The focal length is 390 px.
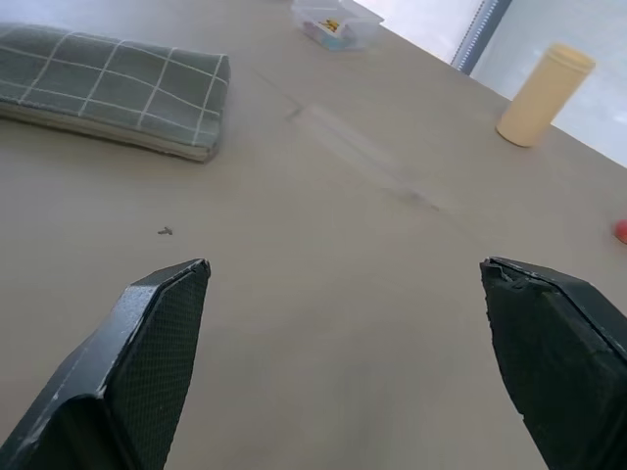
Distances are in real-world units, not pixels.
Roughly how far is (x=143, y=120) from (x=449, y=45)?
784 mm

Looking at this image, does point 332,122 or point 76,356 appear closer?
point 76,356

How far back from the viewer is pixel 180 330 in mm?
81

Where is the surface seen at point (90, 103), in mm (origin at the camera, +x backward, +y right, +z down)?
(-289, -162, -98)

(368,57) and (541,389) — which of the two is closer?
(541,389)

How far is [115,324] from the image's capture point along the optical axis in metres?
0.066

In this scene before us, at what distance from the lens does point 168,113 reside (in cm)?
30.8

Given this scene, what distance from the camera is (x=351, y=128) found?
1.332ft

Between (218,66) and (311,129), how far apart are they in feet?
0.338

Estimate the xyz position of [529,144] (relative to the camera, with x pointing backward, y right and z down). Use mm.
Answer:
(-498, 290, -116)

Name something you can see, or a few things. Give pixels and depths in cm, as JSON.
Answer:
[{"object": "pouch", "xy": [118, 82], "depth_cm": 30.6}]

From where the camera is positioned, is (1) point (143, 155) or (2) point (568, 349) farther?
(1) point (143, 155)

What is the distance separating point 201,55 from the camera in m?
0.350

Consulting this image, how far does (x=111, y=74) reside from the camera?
1.012 feet

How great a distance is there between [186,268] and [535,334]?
0.246 ft

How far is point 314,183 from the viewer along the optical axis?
324 millimetres

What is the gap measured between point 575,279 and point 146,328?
3.19 inches

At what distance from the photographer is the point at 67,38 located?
31.8cm
